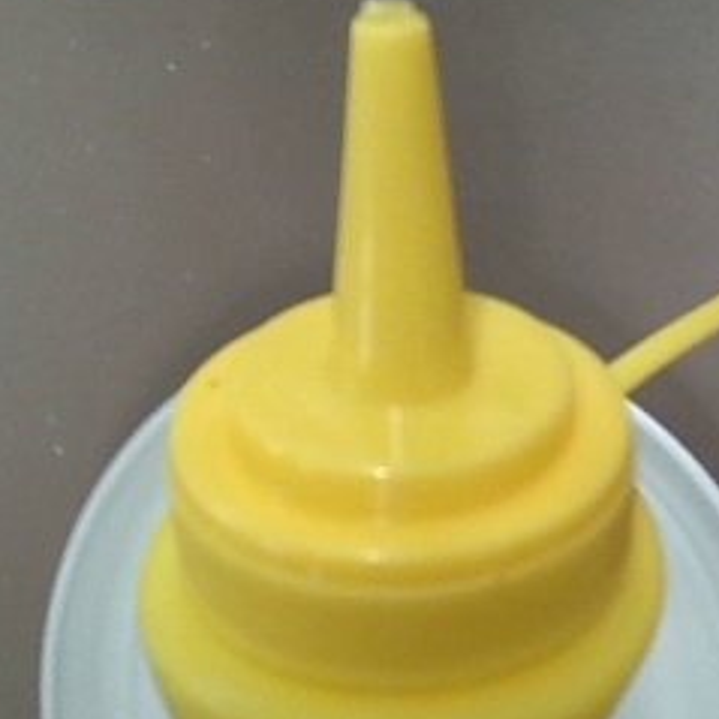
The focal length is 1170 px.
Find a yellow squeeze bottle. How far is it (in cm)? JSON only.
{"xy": [401, 585], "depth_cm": 8.8}
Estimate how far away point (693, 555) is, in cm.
27.2
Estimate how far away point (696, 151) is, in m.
0.29
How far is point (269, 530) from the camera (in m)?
0.09
